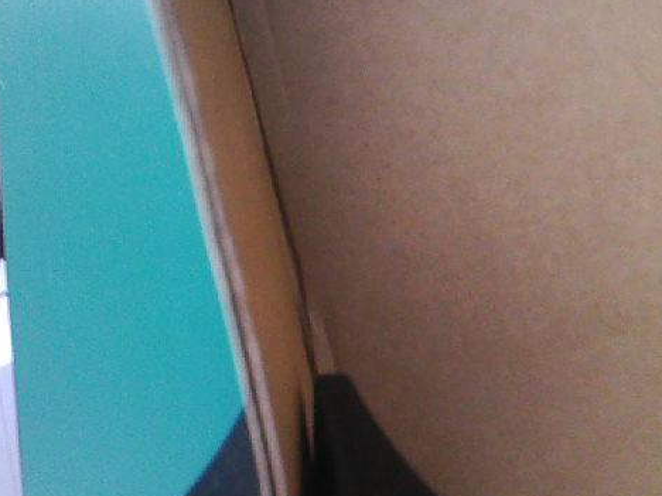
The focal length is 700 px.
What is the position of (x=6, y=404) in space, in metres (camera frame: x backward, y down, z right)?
(-1.516, 0.345, -0.713)

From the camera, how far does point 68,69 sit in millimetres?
377

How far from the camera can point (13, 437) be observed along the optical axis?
1.56 m

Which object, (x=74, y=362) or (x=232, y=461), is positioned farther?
(x=74, y=362)

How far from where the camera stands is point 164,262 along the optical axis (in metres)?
0.38

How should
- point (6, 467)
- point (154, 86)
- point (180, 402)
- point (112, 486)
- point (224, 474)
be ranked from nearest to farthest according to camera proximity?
point (224, 474) → point (154, 86) → point (180, 402) → point (112, 486) → point (6, 467)

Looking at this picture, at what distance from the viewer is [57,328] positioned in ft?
1.55

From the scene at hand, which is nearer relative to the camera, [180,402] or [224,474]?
[224,474]

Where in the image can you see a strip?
(229, 153)

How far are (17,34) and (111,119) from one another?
8.5 cm

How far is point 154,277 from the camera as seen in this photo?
0.39 meters

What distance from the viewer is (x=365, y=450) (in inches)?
3.56

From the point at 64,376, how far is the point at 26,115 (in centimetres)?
18.6

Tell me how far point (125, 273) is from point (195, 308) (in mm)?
58

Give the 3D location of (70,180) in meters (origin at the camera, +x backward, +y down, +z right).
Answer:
(-0.409, -0.040, -0.155)

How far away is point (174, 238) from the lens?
36.8 centimetres

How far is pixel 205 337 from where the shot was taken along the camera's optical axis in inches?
14.91

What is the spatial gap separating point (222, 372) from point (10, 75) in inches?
8.58
